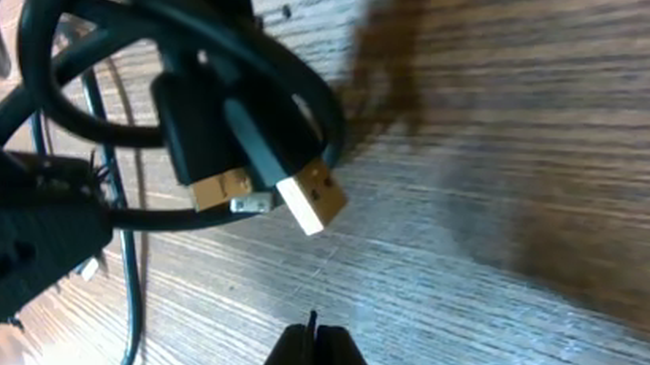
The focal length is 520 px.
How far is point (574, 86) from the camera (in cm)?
8.2
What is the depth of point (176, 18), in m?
0.08
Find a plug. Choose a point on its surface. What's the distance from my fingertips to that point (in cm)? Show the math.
Where the fingertips would meet: pixel (317, 349), depth ≈ 9.5 cm
Plug: pixel (205, 153), depth ≈ 9.3 cm
Ahead = object depth - fingertip depth = 9.3 - 9.5 = -0.2 cm
Right of the fingertips ≈ -2.0 cm
Down from the fingertips ≈ -3.6 cm
Total distance = √(ahead² + right² + down²) = √((-0.2)² + (-2.0)² + (-3.6)²) = 4.1 cm
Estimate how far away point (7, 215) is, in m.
0.10
